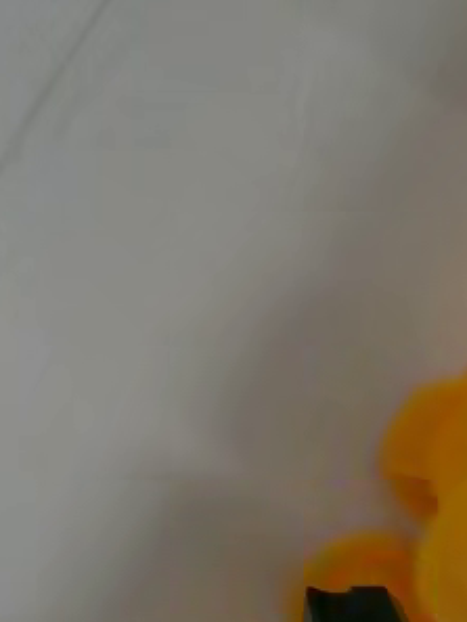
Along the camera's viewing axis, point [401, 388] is 28.2 centimetres out.
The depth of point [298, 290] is 27.0 centimetres.
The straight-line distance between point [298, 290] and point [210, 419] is 5.2 centimetres.
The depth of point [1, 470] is 27.9 centimetres.
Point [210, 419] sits 28.1 centimetres from the camera.
